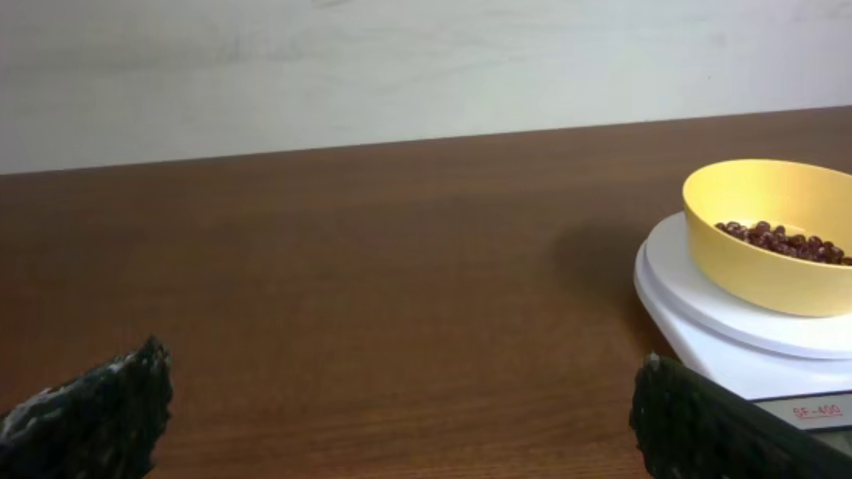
Question: Which direction and how far sideways to align the fingertips with the scale at (817, 368)?
A. left by 0.218 m
B. right by 0.218 m
Answer: B

Question: Could you tell me how far to the left or right the bowl at (817, 200) is from the fingers?
A. left by 0.267 m
B. right by 0.267 m
Answer: B

Question: Advance the TCP 0.2 m along its approach direction: would it remain short of the scale at (817, 368)?
A. Yes
B. No
Answer: B

Question: Distance from the jaw tips to the bowl at (817, 200) along the approach axis?
A. 0.578 m
B. 0.223 m
C. 0.359 m
D. 0.139 m
Answer: B

